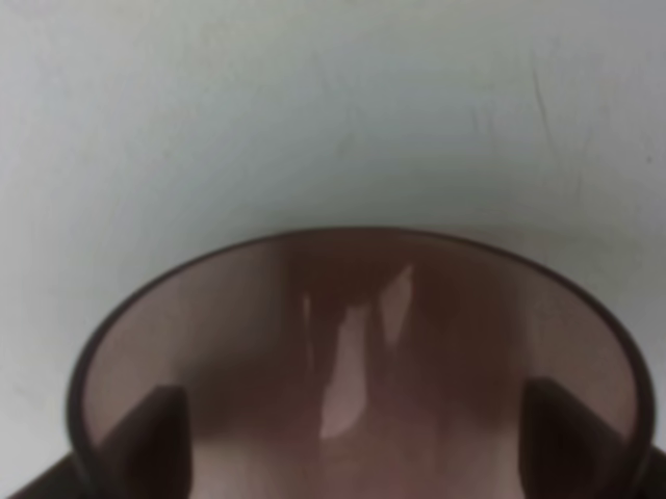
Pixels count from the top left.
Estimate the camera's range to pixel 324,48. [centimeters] 9.6 cm, roughly.
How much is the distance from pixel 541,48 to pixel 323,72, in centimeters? Around 3.4 cm, point to point.
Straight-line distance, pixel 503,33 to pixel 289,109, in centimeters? Close to 3.4 cm.
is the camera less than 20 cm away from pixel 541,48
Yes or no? Yes
